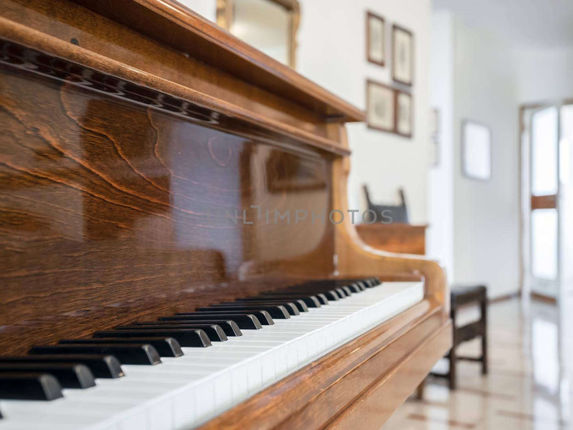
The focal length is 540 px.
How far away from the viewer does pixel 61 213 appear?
71 centimetres

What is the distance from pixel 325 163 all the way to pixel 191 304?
0.72 meters

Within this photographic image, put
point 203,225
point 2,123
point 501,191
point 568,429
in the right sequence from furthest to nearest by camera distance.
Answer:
point 501,191
point 568,429
point 203,225
point 2,123

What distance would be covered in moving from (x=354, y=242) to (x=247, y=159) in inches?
21.3

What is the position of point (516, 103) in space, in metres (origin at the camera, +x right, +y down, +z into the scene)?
(3.02, -1.46, 7.09)

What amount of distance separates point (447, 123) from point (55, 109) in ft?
17.1

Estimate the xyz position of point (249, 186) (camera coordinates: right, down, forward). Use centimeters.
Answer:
(-8, -6, 120)

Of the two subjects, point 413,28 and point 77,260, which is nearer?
point 77,260

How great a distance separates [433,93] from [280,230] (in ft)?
15.4

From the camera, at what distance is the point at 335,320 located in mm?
873

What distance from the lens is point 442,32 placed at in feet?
18.1

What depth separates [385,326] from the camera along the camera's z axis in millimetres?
1083

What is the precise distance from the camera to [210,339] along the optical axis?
0.71 metres

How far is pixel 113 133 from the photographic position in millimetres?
811

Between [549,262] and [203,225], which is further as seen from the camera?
[549,262]

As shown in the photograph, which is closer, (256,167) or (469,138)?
(256,167)

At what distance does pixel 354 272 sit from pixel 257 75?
677 mm

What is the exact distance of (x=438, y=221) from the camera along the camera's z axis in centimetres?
547

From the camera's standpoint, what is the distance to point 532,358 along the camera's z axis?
138 inches

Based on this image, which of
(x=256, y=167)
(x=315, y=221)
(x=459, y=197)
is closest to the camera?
(x=256, y=167)

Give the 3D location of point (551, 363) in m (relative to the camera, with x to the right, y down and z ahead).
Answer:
(1.66, 0.93, 3.37)

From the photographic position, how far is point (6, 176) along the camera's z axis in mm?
641

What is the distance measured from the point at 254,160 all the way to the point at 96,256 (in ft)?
1.68
